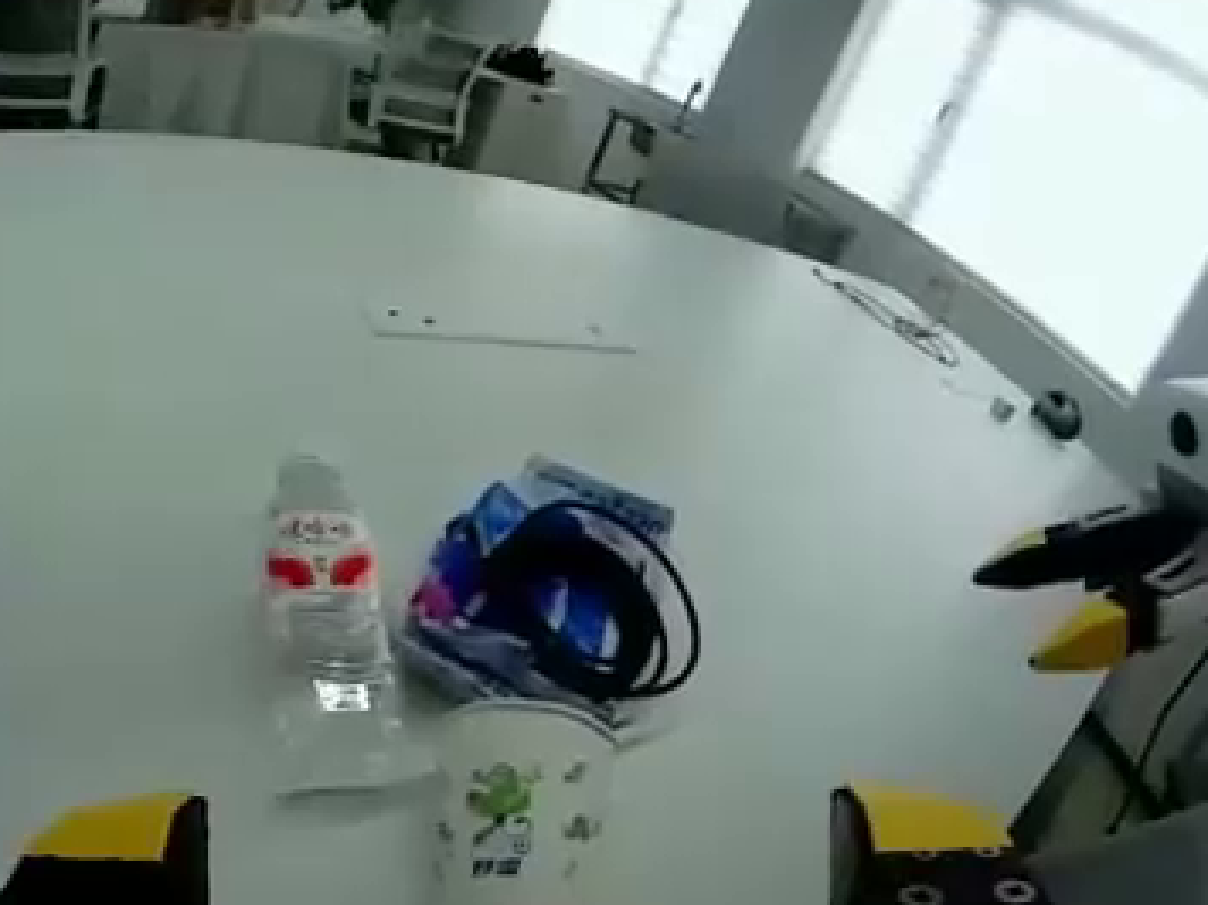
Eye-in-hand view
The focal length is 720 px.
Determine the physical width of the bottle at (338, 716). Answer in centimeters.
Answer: 4.7 centimeters.
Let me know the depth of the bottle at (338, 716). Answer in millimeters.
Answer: 275 millimeters.
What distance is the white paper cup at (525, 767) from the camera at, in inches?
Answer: 9.5 inches.
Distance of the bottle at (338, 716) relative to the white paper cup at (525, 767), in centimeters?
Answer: 8.3 centimeters.
